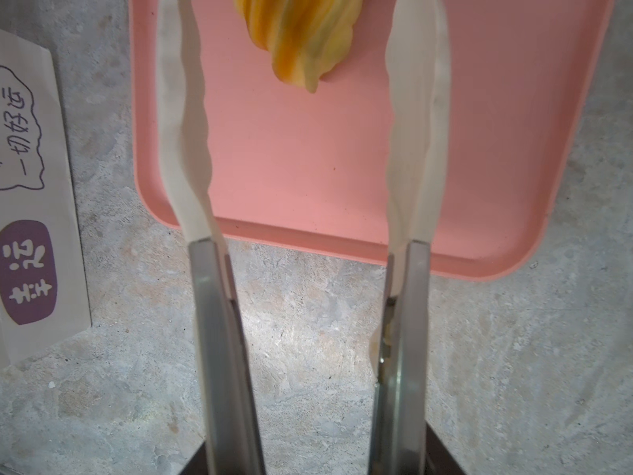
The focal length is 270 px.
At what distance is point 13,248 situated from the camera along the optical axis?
189mm

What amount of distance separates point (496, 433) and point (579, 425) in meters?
0.053

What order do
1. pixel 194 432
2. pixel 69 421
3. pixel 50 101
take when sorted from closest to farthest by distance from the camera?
pixel 50 101, pixel 194 432, pixel 69 421

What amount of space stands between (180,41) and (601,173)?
0.217 meters

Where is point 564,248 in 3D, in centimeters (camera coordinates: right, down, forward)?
(15.3, 0.7, 16.2)

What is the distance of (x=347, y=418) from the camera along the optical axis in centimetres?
20.4

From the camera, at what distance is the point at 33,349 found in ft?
0.659

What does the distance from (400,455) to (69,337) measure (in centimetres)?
28.7

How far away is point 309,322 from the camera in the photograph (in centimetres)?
20.1

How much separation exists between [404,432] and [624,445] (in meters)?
0.233

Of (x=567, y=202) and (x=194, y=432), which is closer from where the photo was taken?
(x=567, y=202)

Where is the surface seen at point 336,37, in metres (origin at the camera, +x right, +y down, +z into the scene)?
(0.009, -0.089, 0.134)

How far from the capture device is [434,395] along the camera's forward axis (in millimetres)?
189

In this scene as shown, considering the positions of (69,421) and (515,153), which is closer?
(515,153)

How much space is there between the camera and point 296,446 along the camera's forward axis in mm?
217

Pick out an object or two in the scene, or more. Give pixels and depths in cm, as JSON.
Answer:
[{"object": "ridged roll", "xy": [299, 37], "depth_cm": 13.4}, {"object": "pink tray", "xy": [323, 164], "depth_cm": 18.0}]

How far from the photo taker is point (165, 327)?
0.747ft

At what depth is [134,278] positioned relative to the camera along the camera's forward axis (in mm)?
227
